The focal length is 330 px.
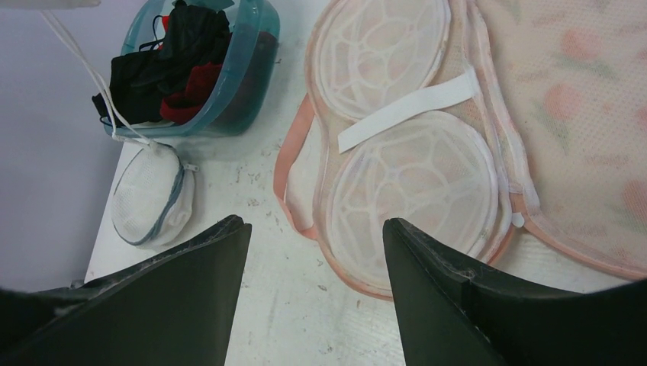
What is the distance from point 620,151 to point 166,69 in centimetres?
47.7

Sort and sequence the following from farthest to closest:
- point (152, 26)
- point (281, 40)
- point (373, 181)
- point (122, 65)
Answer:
1. point (152, 26)
2. point (122, 65)
3. point (281, 40)
4. point (373, 181)

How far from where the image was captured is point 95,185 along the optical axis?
72.0cm

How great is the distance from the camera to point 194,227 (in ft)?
1.565

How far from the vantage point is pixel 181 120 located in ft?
1.343

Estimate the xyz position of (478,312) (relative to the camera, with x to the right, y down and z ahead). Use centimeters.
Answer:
(3.0, 2.5, 6.2)

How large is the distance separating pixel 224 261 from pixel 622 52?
0.923ft

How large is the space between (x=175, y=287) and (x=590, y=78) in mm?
284

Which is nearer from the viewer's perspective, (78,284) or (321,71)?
(321,71)

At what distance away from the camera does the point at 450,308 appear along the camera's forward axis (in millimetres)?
75

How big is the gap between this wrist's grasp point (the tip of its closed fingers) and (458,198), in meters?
0.148

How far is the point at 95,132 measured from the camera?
2.335 ft

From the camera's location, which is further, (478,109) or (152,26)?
(152,26)

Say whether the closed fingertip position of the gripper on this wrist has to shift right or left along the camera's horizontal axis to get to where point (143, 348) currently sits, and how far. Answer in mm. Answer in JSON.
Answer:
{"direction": "left", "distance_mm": 32}

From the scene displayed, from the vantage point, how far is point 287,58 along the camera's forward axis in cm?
43.6

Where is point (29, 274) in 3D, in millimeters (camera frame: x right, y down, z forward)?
(-576, 181, 646)

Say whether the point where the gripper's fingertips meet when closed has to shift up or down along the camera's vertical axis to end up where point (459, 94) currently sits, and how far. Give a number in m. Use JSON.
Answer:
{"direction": "up", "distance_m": 0.088}

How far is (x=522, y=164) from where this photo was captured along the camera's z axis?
0.224 metres

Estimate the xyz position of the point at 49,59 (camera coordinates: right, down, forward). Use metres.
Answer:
(-0.533, -0.241, 0.641)

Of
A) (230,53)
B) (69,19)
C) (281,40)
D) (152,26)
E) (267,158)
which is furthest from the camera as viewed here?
(69,19)

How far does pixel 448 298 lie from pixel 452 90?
8.99 inches

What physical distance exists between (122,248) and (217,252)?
60.4cm

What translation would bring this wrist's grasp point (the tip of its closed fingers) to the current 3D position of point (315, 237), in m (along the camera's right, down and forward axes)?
(-0.003, 0.037, 0.182)

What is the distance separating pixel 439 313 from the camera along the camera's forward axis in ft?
0.271

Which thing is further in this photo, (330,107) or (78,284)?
(78,284)

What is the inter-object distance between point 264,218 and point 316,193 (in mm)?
88

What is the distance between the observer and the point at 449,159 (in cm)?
26.5
